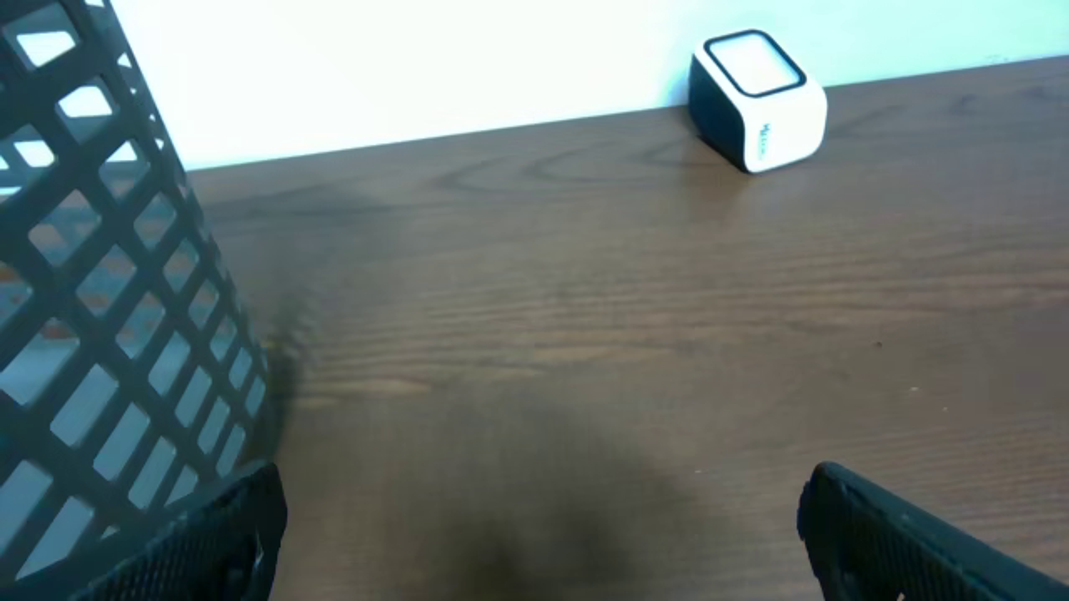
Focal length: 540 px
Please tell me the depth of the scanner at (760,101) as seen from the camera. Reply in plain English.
Depth: 45.0 centimeters.
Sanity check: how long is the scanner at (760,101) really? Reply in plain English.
Roughly 13.9 centimeters.
